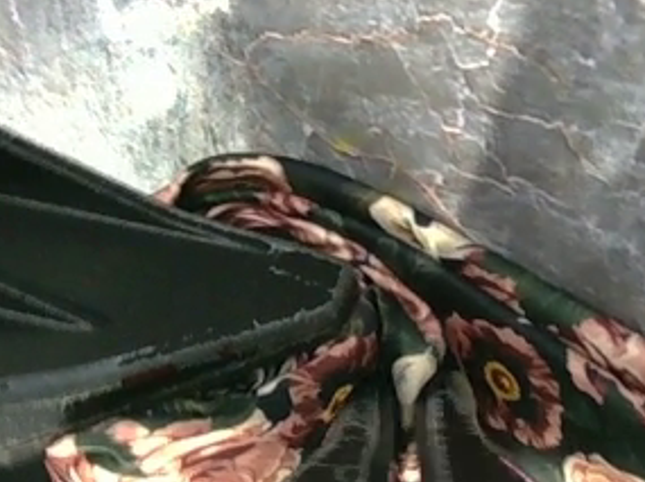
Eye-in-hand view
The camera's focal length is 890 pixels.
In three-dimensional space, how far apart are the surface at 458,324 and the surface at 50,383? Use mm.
57 mm
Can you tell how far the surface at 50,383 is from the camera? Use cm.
12.0 cm
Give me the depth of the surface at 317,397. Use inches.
5.0 in
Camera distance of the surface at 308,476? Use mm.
98 mm
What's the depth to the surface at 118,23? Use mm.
160 mm
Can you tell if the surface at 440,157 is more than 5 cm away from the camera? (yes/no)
yes
